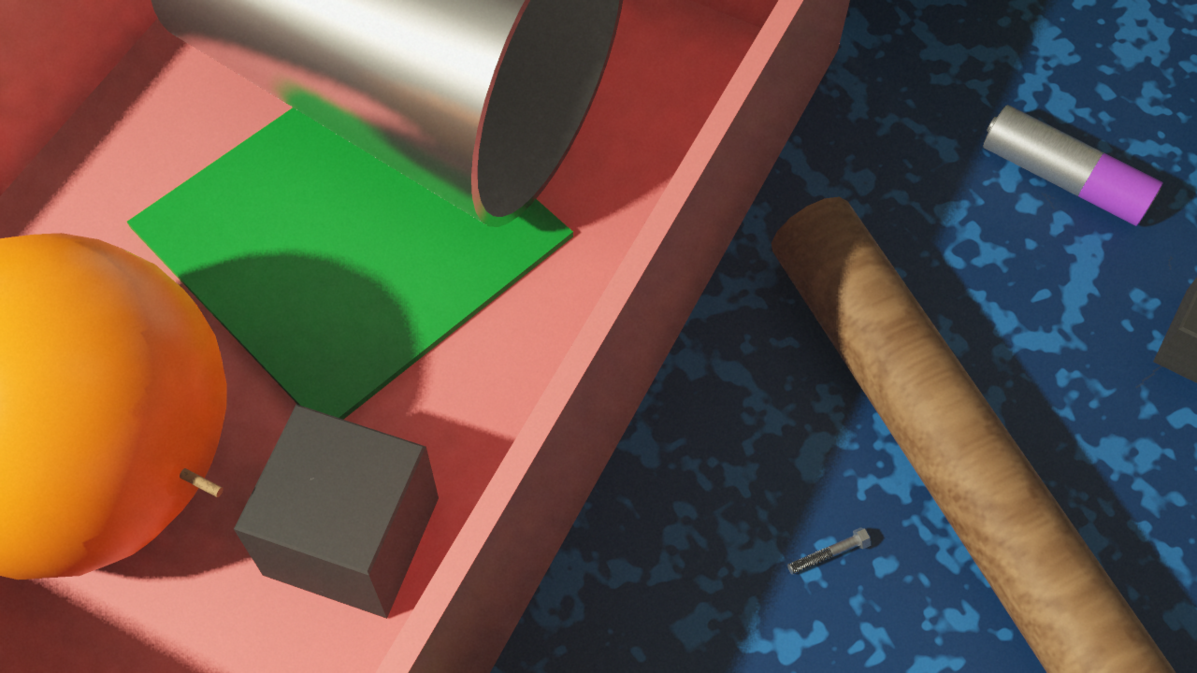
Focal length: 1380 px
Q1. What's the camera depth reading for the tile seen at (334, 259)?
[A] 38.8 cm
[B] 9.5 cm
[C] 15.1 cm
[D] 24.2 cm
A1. A

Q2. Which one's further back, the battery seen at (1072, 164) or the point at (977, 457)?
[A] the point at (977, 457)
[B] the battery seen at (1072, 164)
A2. B

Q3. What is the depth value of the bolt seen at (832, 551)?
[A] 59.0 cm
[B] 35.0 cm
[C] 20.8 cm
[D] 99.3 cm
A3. B

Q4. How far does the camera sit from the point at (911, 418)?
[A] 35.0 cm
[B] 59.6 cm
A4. A

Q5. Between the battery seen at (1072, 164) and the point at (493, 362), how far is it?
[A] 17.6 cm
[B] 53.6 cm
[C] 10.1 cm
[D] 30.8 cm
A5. A

